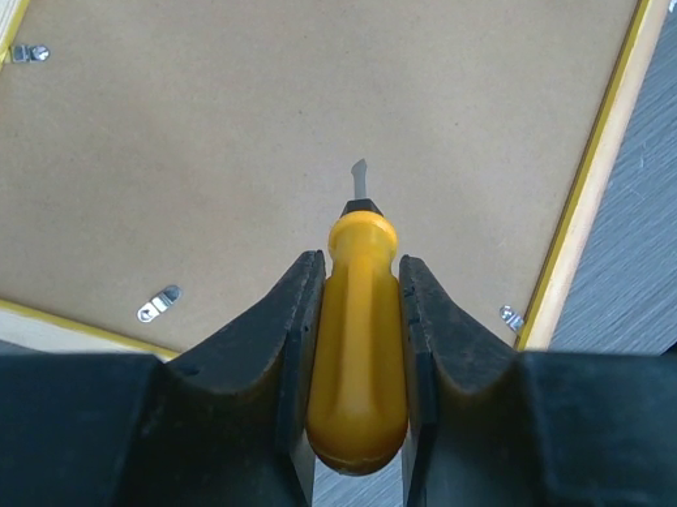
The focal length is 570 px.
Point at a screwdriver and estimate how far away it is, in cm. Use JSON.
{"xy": [358, 340], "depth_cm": 8.7}
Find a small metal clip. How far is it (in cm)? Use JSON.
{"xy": [24, 51], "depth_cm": 26.8}
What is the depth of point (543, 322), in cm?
33.4
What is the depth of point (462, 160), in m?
0.321
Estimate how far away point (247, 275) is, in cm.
29.6
